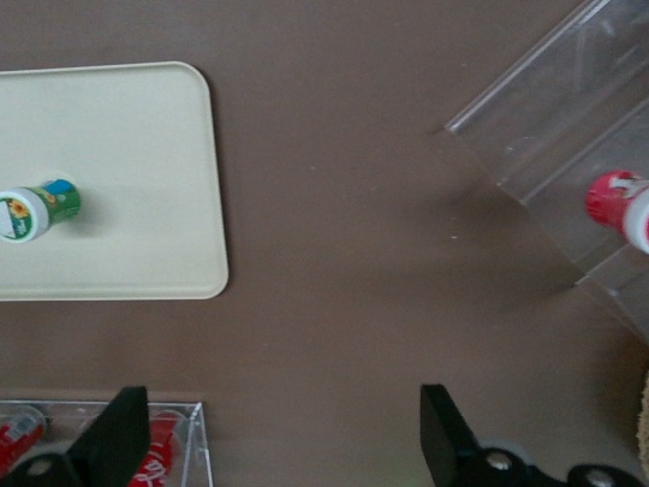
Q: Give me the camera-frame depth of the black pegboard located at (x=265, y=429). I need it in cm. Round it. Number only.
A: No black pegboard in this image
